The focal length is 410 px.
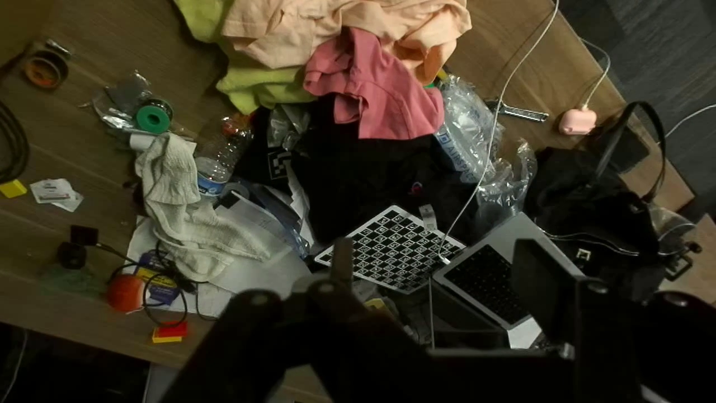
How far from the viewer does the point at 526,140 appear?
0.843 metres

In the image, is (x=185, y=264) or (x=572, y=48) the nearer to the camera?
(x=572, y=48)

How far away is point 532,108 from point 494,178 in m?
0.171

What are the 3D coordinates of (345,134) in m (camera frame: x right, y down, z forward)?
(-0.022, -0.110, 0.649)

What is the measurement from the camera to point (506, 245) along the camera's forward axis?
0.795 m

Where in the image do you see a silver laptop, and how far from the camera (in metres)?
(486, 280), 0.849 metres

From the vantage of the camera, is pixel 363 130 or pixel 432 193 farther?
pixel 432 193

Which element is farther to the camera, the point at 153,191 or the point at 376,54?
the point at 153,191

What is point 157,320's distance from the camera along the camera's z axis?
0.980 m

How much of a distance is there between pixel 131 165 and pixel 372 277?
1.610 ft

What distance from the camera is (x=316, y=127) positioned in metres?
0.682

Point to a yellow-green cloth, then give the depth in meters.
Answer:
(263, 84), 0.643 meters

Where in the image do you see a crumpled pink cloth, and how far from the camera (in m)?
[380, 90], 0.609 m

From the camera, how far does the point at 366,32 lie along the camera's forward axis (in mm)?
572

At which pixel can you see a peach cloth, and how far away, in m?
(313,25), 0.584 m

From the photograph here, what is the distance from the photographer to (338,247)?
0.502ft

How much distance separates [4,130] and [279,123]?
1.414 ft

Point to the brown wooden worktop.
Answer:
(129, 33)

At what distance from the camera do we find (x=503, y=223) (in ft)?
2.551

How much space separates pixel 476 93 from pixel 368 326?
739 mm

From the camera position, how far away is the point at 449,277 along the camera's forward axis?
2.713 feet

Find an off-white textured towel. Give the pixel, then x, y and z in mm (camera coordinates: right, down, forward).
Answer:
(174,173), at (-308, -50, 682)

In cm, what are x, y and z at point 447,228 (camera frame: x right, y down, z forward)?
(16.3, 4.5, 76.0)
